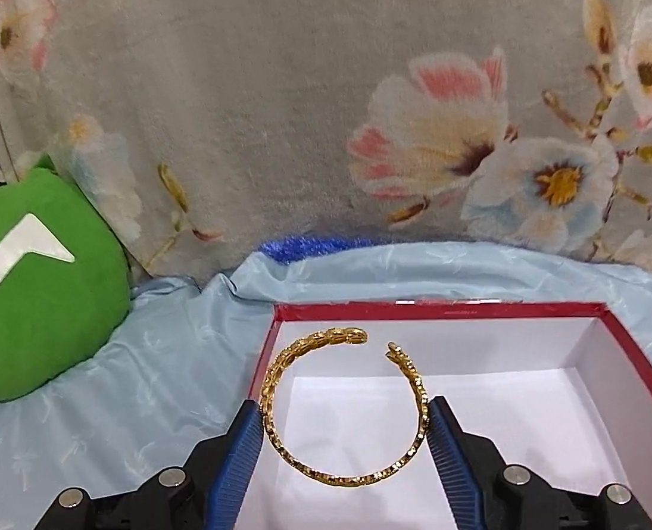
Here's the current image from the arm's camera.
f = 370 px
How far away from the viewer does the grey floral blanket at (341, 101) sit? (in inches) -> 14.0
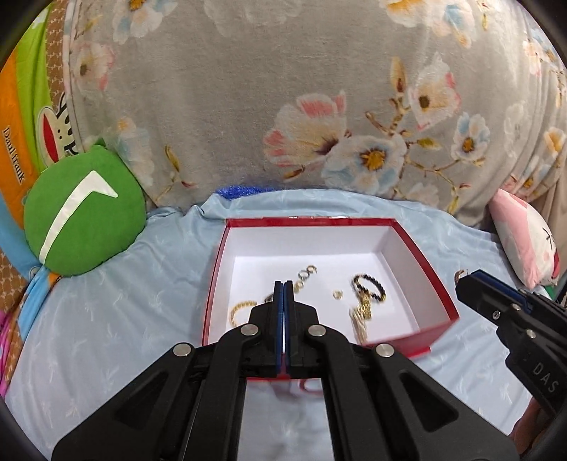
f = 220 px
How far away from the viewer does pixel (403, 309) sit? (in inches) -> 12.9
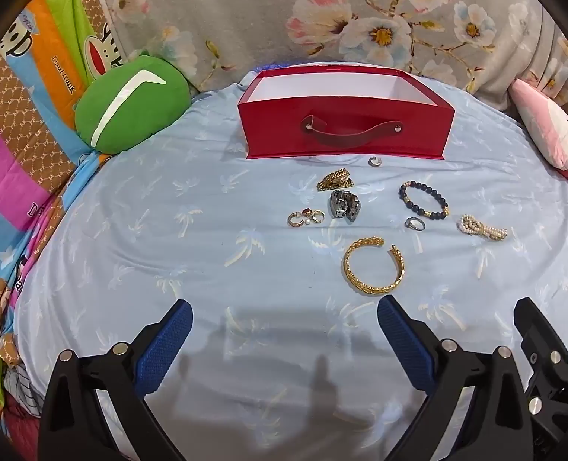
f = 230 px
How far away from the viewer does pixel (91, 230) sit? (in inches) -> 11.7
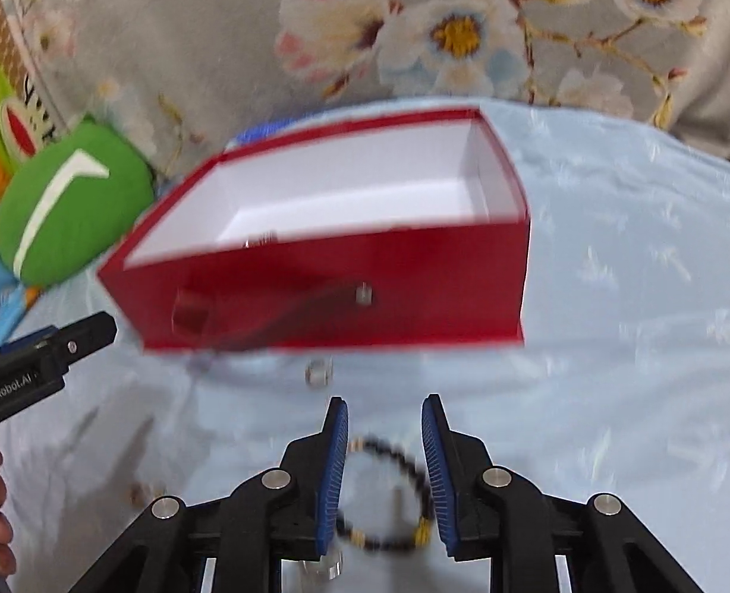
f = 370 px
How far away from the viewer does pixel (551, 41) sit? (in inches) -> 14.7
